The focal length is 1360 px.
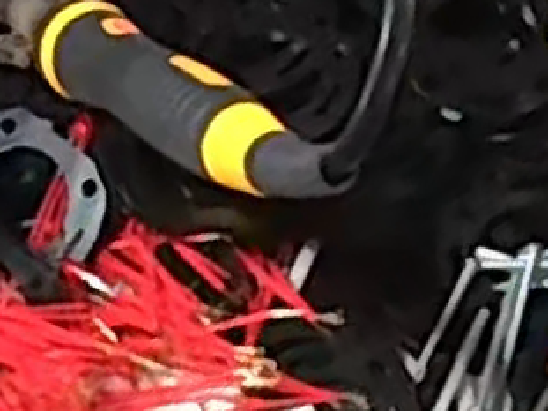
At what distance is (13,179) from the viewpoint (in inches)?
17.29

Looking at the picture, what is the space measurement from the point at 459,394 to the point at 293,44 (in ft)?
0.426

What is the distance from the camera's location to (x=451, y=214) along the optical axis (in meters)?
0.423

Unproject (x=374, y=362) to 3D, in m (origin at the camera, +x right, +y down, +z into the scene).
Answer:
(0.029, 0.045, 0.392)

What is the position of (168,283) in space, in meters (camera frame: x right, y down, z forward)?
(-0.031, 0.023, 0.395)

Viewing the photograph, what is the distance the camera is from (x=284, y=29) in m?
0.454

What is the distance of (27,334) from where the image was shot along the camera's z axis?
0.373 m

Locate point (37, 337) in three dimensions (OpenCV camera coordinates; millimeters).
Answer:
(-65, 36, 371)

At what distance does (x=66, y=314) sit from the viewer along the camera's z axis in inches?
14.72

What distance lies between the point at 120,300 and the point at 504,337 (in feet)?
0.369

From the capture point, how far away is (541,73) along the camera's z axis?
44.9 centimetres

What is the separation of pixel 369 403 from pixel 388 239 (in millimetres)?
59

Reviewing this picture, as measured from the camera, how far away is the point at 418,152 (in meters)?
0.436

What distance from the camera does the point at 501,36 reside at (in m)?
0.464

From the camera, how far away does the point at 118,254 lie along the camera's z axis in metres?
0.410
